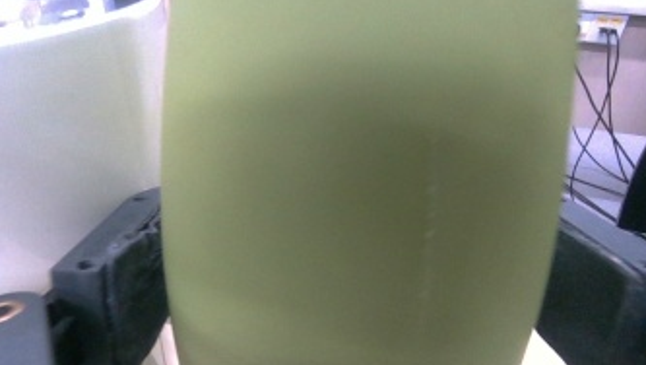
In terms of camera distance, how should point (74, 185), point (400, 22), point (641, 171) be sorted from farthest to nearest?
point (641, 171) → point (74, 185) → point (400, 22)

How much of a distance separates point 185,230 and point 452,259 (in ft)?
0.126

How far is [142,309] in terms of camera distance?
7.4 cm

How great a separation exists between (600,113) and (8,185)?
5.241 ft

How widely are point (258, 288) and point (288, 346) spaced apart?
0.010 metres

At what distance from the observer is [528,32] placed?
50mm

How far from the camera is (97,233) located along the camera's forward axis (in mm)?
72

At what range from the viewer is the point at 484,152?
5.3 centimetres

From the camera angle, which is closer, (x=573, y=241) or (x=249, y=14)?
(x=249, y=14)

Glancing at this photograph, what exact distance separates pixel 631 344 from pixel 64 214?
0.096m

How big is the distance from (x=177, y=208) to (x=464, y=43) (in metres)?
0.045

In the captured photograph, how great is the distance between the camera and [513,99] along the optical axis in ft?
0.168

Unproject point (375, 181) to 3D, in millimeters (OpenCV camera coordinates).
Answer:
(6, 0, 52)

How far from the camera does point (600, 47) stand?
127.1cm

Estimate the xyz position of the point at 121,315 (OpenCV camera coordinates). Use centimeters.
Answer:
(-3.3, 2.2, 6.8)

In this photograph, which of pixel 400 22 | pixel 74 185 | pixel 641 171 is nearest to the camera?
pixel 400 22

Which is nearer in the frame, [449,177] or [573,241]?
[449,177]

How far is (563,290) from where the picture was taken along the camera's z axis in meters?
0.080

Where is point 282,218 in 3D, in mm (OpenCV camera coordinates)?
(-5, 5, 56)

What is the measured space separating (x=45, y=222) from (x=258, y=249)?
0.127 ft

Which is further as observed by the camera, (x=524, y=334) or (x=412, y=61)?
(x=524, y=334)

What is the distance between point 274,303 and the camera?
6.0 centimetres

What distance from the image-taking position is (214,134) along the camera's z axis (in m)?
0.055
